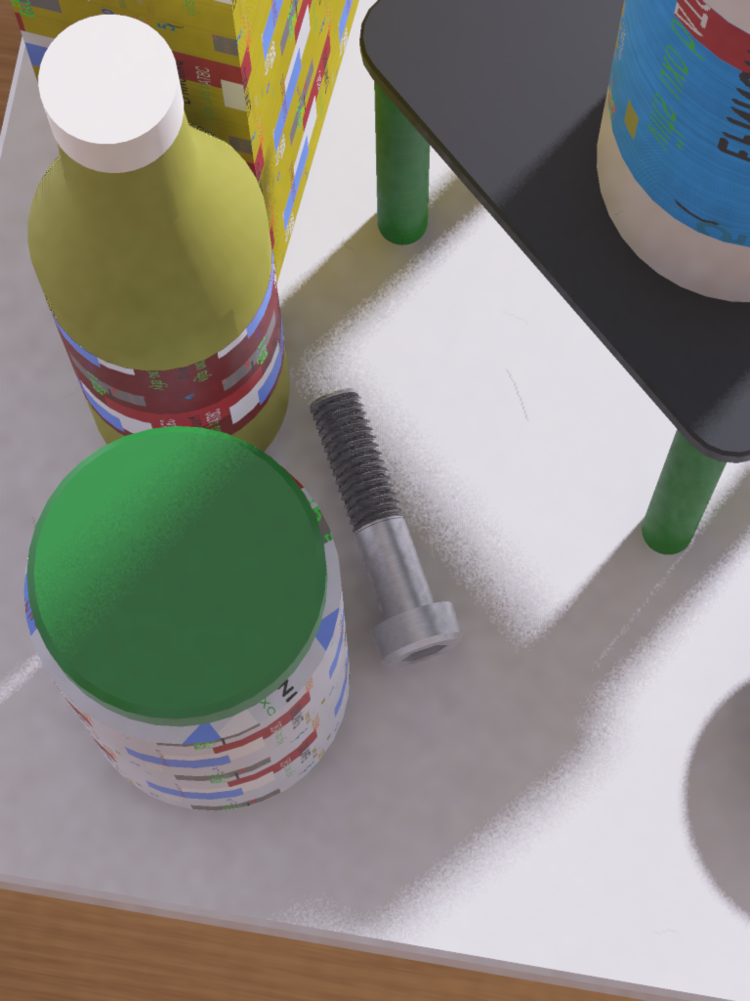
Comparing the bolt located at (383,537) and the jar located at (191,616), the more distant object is the bolt.
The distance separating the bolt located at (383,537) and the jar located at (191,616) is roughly 0.142m.
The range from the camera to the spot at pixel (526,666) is 0.776m.
